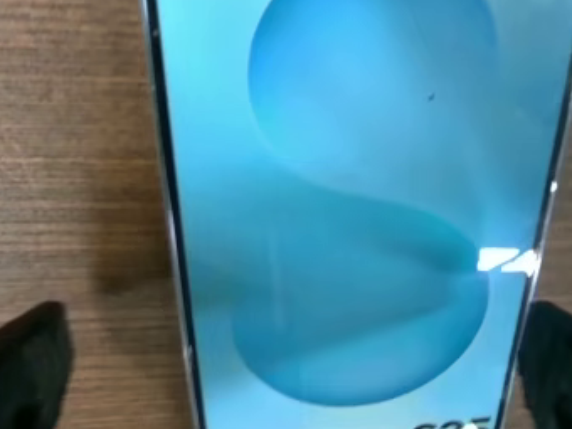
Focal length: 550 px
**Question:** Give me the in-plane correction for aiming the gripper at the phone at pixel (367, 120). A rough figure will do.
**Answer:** right by 1 centimetre, then up by 4 centimetres

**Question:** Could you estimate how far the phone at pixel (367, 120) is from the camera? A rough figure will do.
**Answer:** 8 centimetres

